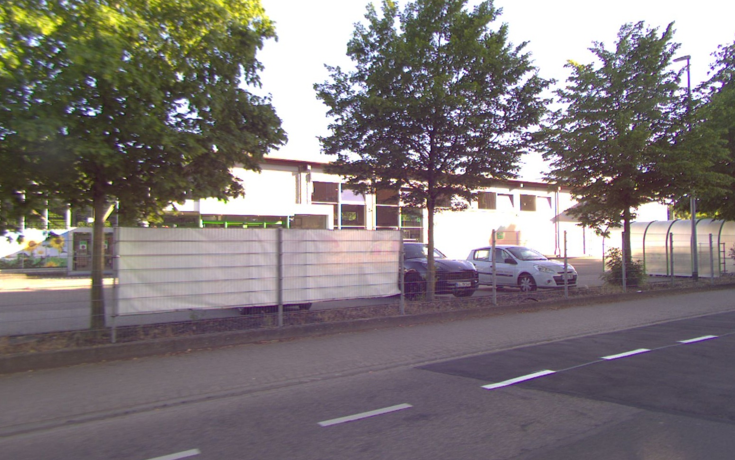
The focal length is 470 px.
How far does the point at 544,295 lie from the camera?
1143 centimetres

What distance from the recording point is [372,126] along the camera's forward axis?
9183mm

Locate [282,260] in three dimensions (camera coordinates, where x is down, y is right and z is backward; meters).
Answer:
(0.50, -1.47, -8.05)

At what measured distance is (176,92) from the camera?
6.93 metres

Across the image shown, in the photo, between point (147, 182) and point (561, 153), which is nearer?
point (147, 182)

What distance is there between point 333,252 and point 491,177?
5133 millimetres

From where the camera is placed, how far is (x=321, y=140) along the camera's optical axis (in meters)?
10.0

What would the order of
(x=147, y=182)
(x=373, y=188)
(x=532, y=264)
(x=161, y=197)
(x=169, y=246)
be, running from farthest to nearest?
(x=532, y=264) → (x=373, y=188) → (x=161, y=197) → (x=147, y=182) → (x=169, y=246)

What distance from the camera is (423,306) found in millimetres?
9648

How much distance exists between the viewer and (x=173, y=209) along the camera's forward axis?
27.0ft

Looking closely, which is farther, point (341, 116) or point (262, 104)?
point (341, 116)

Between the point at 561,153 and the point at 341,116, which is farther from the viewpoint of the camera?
the point at 561,153

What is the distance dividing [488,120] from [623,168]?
4.58m

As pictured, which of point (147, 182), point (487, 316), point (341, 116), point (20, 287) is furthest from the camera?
point (20, 287)

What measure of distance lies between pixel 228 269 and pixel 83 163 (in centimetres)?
260

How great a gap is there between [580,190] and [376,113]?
8163mm

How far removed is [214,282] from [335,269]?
2152 mm

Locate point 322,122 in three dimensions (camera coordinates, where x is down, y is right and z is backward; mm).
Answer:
(-2286, -999, -10353)

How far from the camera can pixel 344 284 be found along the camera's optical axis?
28.3 feet

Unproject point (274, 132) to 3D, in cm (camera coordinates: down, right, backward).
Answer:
(-167, -166, -827)

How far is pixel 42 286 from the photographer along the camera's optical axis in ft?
53.8

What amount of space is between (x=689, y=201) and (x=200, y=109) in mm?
16843

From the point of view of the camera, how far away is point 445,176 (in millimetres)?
11137
